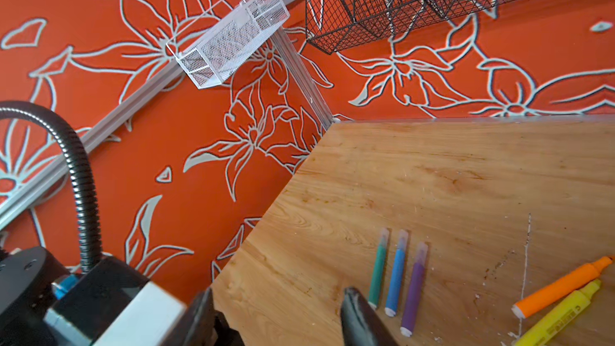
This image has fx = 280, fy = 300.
1. In a per-half count of items, which half's total, right or left, does the purple marker pen at column 417, row 280 not add to?
left
2. If the purple marker pen at column 417, row 280 slid into the orange pen at column 534, row 303, which way would the orange pen at column 534, row 303 get knocked from the camera's view, left or right?
right
3. Which direction, right or left as seen in the image, should the blue marker pen at column 394, row 290 be nudged to get it closer to the orange pen at column 534, row 303?
right
4. Quick one: tapping the blue marker pen at column 394, row 290 to move it farther from the yellow pen at column 576, row 303. right or left side, as seen in the image?
right
